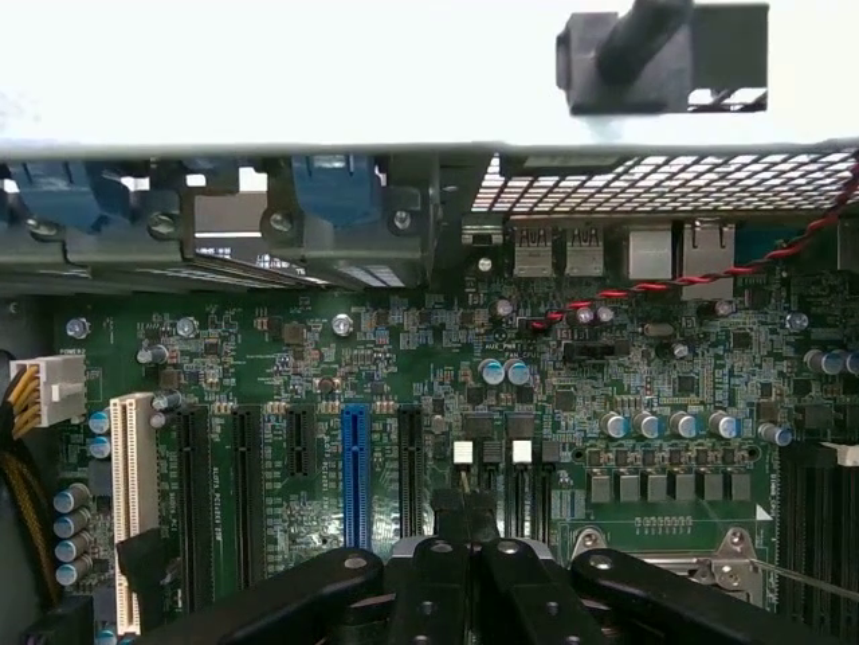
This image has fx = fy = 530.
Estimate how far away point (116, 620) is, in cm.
19.7
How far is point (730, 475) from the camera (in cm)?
19.4
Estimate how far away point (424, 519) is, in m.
0.198
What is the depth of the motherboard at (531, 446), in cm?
20.2
